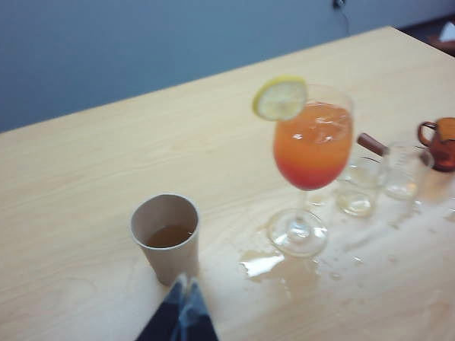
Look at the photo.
**Question:** Am I, at my fingertips, closer than 5.1 in to the lemon slice?
**Answer:** nope

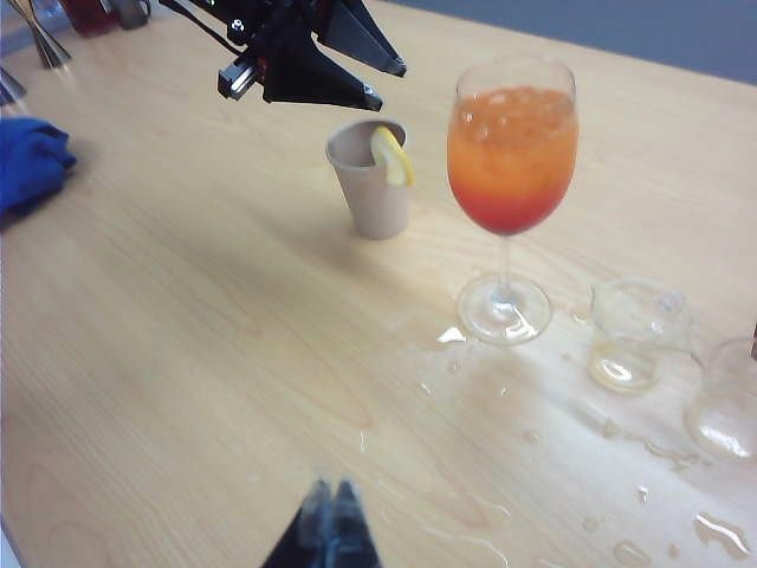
**Question:** Am I, at my fingertips, closer than 30 in to the lemon slice?
**Answer:** yep

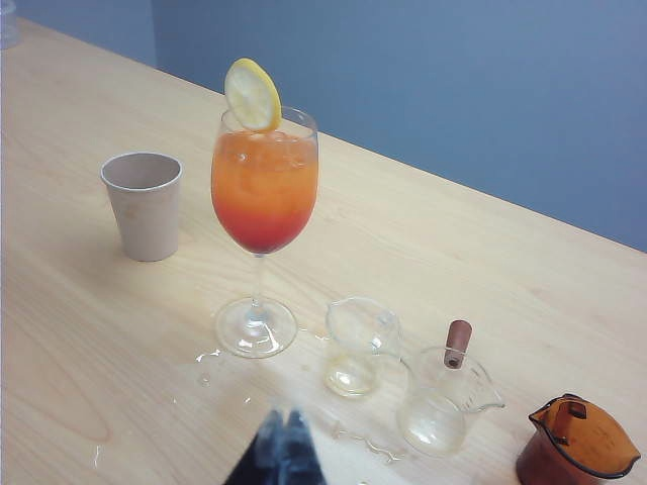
**Question:** Am I, at my fingertips, closer than 6 in to the lemon slice?
**Answer:** nope

